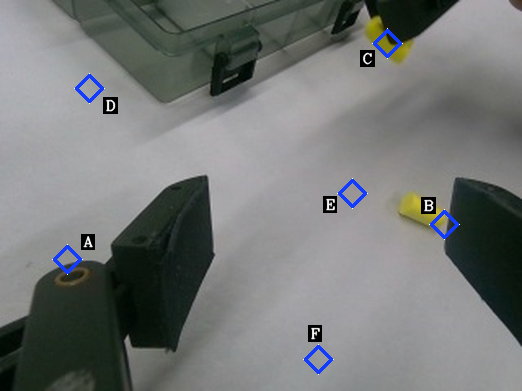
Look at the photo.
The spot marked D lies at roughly 7 inches from the camera.
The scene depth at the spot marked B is 8 inches.
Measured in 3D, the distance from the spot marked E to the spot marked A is 5 inches.
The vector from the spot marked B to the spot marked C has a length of 4 inches.
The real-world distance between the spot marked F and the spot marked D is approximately 6 inches.
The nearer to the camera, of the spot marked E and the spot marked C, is the spot marked C.
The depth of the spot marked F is 5 inches.
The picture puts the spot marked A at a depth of 5 inches.
